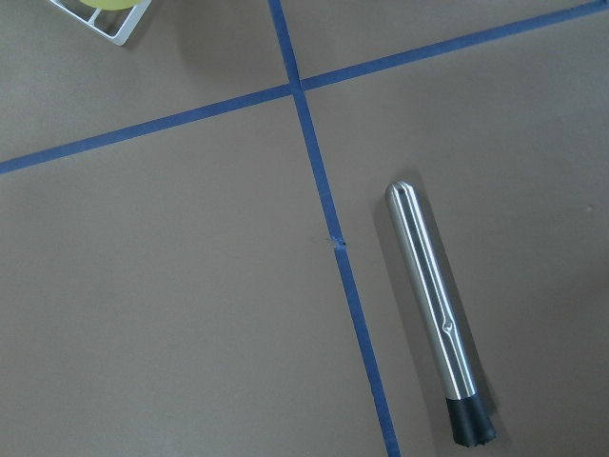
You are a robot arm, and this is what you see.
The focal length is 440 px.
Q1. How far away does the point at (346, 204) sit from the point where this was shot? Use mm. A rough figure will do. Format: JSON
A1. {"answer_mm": 366}

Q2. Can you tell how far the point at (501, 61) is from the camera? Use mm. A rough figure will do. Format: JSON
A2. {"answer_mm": 365}

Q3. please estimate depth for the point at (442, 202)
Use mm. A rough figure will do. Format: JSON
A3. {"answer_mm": 363}

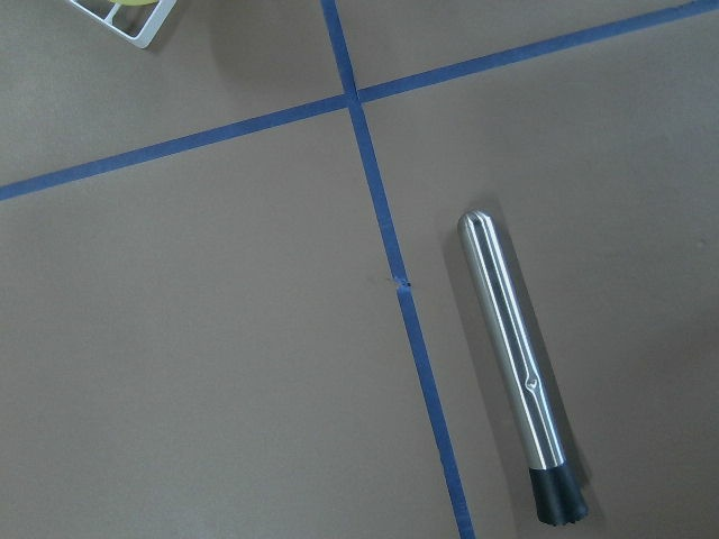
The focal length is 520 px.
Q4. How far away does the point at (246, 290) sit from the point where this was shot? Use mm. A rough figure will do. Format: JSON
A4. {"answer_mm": 366}

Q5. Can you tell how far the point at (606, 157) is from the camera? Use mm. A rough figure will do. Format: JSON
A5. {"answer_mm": 361}

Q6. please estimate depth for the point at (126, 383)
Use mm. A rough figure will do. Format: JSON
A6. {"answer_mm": 367}

